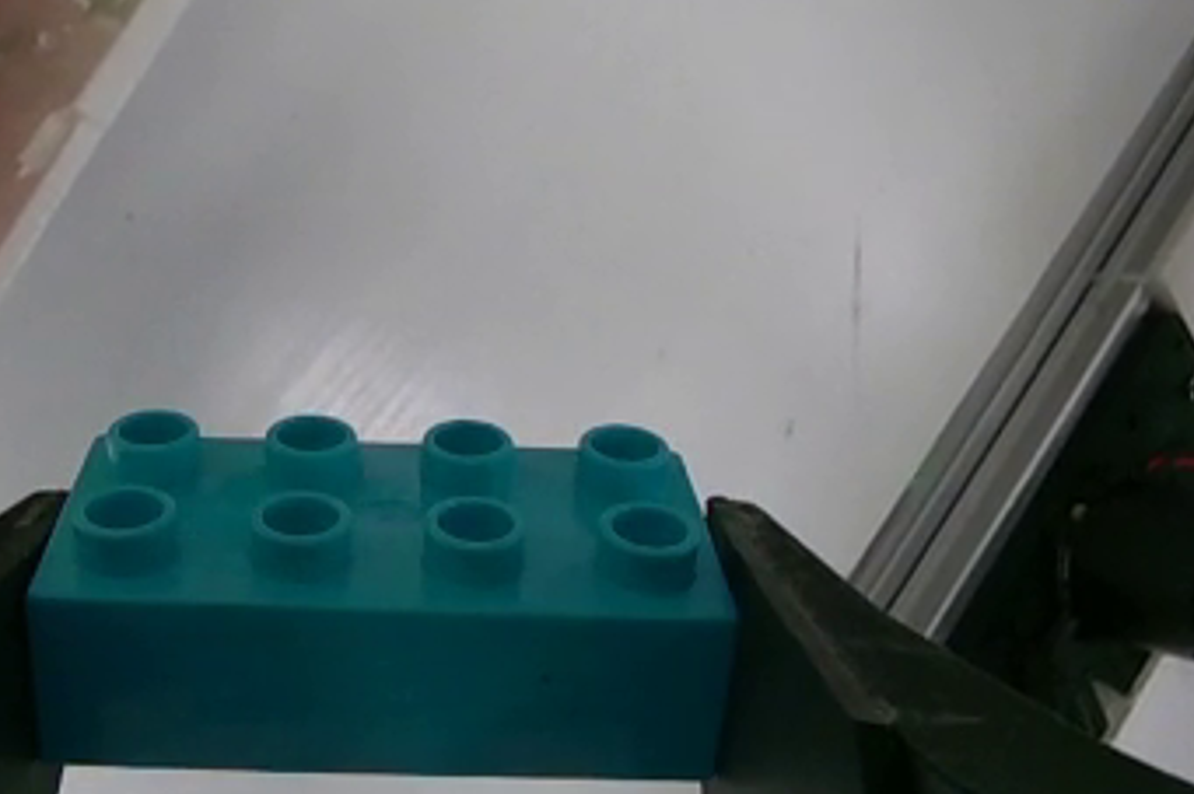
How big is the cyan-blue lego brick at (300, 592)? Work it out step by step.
Actual span ≈ 6.2 cm
Edges: (33, 584), (729, 607)
Apparent span = sqrt((729 - 33)^2 + (607 - 584)^2) = 696 px
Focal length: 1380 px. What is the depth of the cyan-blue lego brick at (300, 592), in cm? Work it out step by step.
Distance from the camera = focal length * actual span / apparent span = 1380 * 6.2 / 696 = 12.3 cm
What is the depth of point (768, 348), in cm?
44.6
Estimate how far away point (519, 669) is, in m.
0.125
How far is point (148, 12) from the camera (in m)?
0.236
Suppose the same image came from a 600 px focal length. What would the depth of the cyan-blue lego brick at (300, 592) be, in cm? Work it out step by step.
Distance from the camera = focal length * actual span / apparent span = 600 * 6.2 / 696 = 5.3 cm
